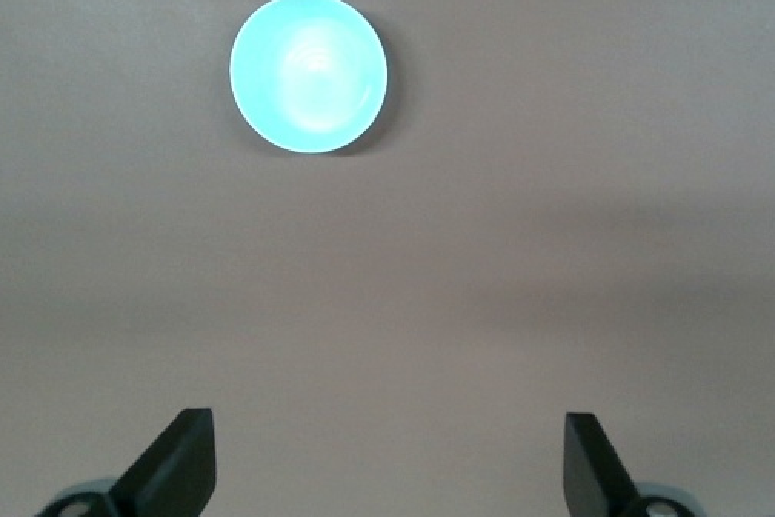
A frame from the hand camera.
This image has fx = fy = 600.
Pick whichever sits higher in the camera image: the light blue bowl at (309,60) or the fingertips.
The light blue bowl at (309,60) is higher in the camera image.
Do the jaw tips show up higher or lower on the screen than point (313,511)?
In the picture, the jaw tips appear higher than point (313,511).
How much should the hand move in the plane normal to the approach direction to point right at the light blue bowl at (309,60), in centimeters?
Move 8.8 cm left and 14.3 cm up.
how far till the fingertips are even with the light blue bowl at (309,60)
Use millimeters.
I'd say 342 mm.
